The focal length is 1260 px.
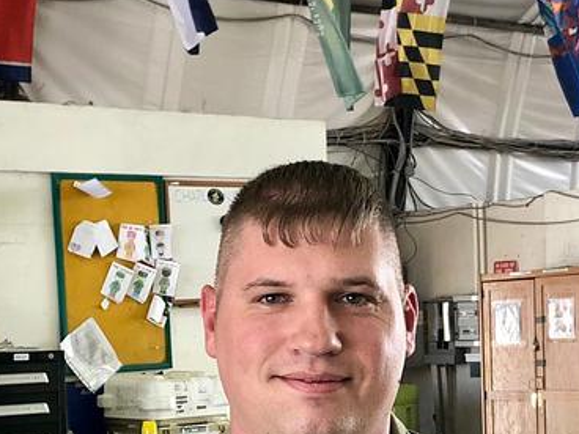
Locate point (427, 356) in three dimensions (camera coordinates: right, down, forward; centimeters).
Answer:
(116, 117, 1054)

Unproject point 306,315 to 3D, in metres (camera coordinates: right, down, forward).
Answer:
(0.02, 0.12, 1.49)

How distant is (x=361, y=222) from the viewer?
5.07 ft

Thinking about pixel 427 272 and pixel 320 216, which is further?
pixel 427 272

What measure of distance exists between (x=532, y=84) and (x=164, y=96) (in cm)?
359

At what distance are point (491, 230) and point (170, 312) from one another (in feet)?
15.8

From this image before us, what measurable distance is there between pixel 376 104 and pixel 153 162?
15.1 ft

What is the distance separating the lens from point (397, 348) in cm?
153

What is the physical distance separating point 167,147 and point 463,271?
483 cm

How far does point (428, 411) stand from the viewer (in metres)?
10.5

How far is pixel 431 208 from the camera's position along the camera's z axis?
10553 millimetres

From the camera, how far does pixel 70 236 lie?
18.2 feet

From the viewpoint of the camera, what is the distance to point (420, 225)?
10544 millimetres

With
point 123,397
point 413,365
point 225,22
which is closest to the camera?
point 123,397

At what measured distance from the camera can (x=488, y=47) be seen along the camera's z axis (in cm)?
1055

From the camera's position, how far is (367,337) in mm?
1494

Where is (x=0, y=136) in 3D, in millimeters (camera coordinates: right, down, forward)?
(-1236, -346, 5409)

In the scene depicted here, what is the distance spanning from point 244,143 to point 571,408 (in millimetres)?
3768

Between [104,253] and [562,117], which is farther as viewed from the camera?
[562,117]

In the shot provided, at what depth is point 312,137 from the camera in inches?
248

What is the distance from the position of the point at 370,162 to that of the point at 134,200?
4.75 m

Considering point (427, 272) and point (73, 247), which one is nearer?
point (73, 247)

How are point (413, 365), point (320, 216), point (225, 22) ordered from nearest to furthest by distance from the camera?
1. point (320, 216)
2. point (225, 22)
3. point (413, 365)
